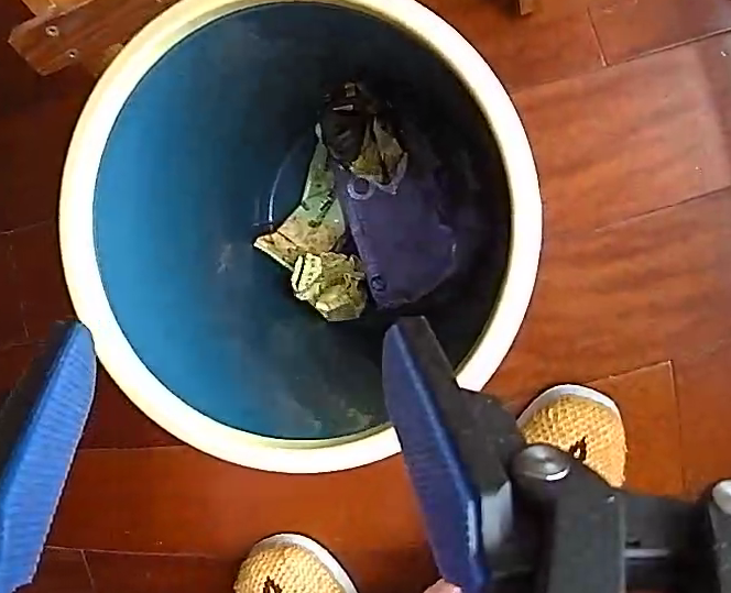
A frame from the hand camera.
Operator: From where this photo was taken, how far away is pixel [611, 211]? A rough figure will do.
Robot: 53 cm
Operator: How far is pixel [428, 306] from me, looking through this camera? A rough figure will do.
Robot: 51 cm
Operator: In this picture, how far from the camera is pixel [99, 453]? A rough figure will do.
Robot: 64 cm
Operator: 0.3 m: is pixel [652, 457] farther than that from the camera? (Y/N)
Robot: Y
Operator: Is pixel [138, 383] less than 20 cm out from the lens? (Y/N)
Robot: N
